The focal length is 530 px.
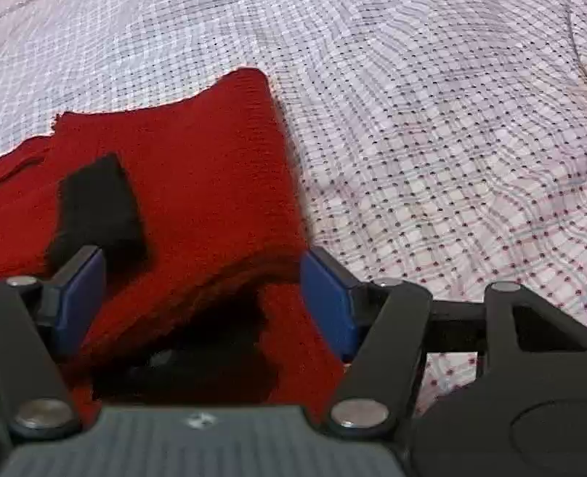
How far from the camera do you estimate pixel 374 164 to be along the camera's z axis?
9.72 inches

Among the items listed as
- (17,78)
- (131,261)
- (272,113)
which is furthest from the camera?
(17,78)

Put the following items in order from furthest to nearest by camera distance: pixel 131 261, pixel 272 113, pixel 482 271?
1. pixel 272 113
2. pixel 131 261
3. pixel 482 271

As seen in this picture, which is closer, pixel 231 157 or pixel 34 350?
pixel 34 350

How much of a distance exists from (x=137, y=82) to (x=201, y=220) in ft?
0.70

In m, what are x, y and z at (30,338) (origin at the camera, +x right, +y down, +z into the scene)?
(-0.038, 0.016, 0.074)

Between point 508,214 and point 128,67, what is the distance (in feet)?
1.10

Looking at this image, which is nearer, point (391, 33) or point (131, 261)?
point (131, 261)

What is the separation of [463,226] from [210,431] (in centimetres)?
17.4

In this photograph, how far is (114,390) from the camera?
198 mm

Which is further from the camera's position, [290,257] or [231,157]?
[231,157]

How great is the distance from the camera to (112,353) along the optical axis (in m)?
0.20

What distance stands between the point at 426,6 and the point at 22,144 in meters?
0.32

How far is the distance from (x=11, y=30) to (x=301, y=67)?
0.54 metres

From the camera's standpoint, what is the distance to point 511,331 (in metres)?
0.08

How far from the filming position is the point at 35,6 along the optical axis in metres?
0.70

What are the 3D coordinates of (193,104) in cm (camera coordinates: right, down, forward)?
(-6.0, -8.0, 31.5)

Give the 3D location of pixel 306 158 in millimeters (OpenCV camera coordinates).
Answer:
(7, -39, 269)

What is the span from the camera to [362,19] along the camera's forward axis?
344 mm

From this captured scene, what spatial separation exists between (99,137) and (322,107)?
15.3cm

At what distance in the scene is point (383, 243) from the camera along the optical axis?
0.22 meters

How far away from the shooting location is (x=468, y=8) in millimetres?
309

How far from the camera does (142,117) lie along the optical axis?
1.130 feet
